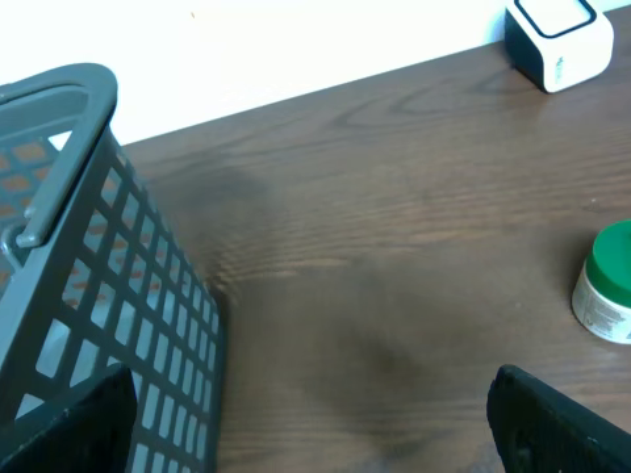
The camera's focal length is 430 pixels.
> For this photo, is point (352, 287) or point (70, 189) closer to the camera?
Point (70, 189) sits closer.
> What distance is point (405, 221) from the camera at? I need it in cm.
Depth: 49.0 cm.
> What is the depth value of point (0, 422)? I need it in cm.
15.2 cm.
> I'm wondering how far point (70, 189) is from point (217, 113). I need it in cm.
My estimate is 56.7 cm.
